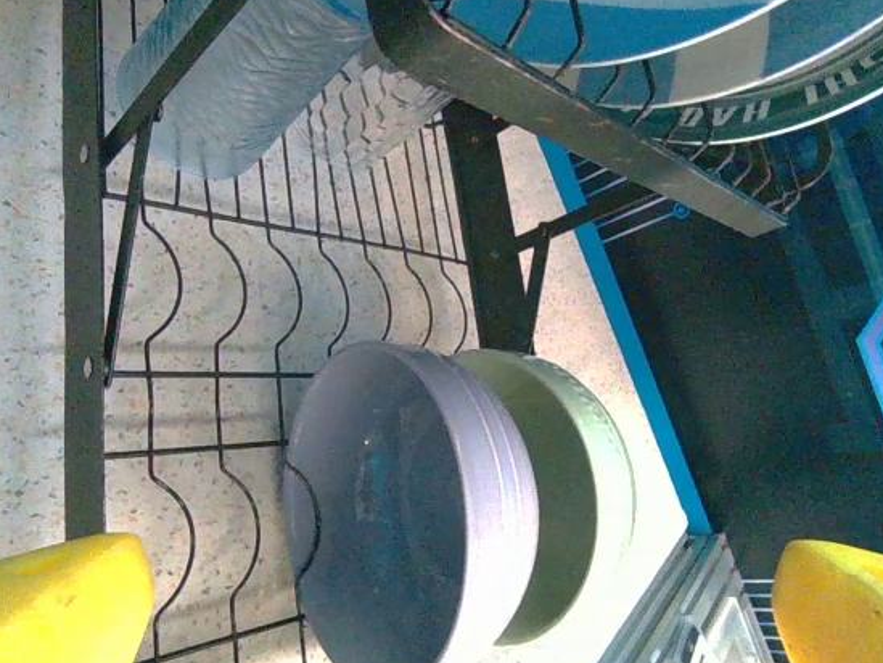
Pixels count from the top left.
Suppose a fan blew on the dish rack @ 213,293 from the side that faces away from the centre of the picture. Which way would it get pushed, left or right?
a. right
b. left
a
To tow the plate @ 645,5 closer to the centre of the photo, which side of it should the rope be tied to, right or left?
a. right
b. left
b
